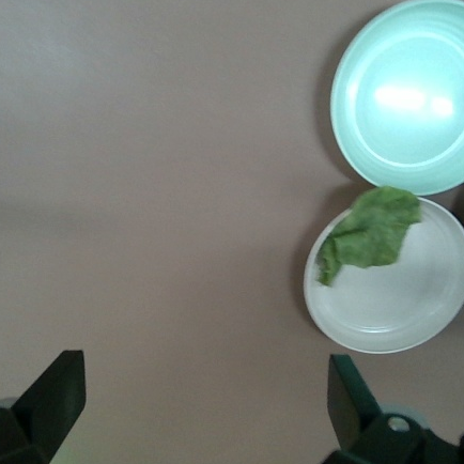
Q: please estimate depth for the wrinkled green lettuce
No need to be exact.
A: ~47cm
Q: sideways and vertical correction to aim the gripper at the mint-green plate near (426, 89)? No need to be exact.
A: 22cm to the right, then 17cm up
Q: How much more must the gripper move forward for its fingers to be level with the mint-green plate? No need to be exact.
A: ~30cm
Q: Must the end effector translate rightward to align with the wrinkled green lettuce? True or false?
A: True
